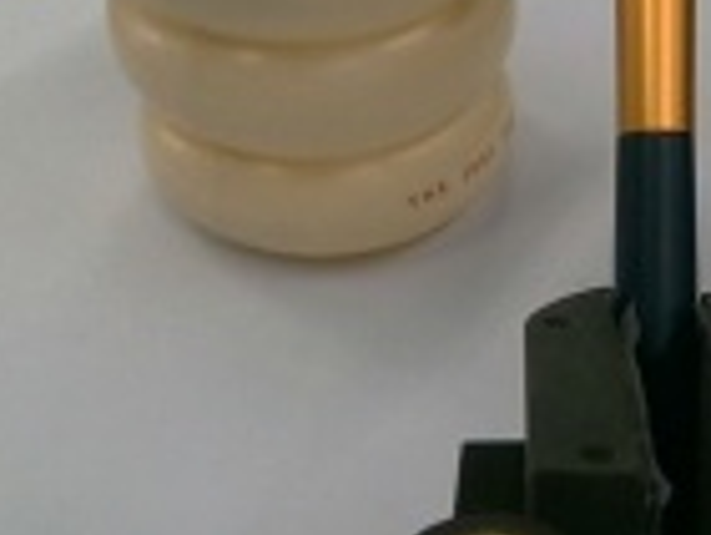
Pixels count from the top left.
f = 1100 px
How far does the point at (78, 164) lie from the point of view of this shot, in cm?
Roughly 34.4 centimetres.
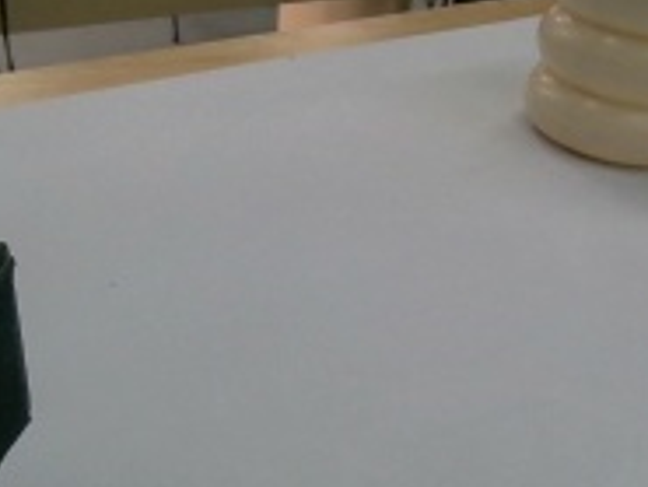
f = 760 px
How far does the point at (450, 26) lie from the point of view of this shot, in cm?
Roughly 64.3 centimetres.
